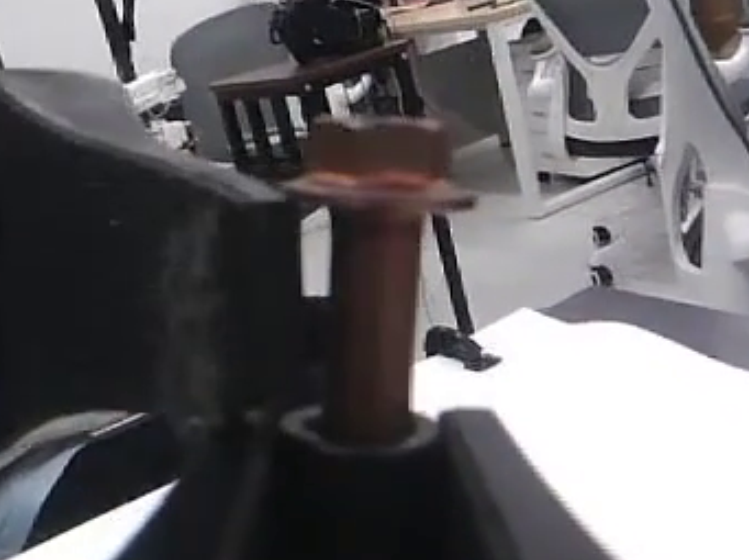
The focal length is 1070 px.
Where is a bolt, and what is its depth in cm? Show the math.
Position in the image: (378, 172)
Edge pixels: (382, 119), (382, 444)
Size in the image = 444 − 119 = 325 px
True size ≈ 3.2 cm
Distance from the camera = focal length × true size / size in the image = 1070 × 3.2 / 325 = 10.5 cm
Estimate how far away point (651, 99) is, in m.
2.860
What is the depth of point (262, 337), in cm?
10.8
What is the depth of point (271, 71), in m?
2.333
